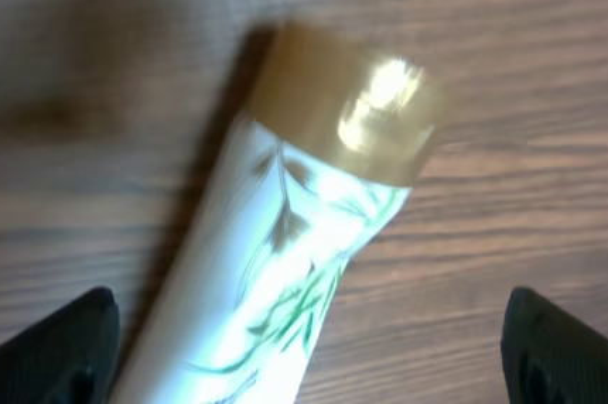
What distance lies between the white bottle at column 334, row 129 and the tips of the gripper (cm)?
Looks like 4.0 centimeters.
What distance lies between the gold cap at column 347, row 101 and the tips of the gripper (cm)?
Looks like 4.7 centimeters.
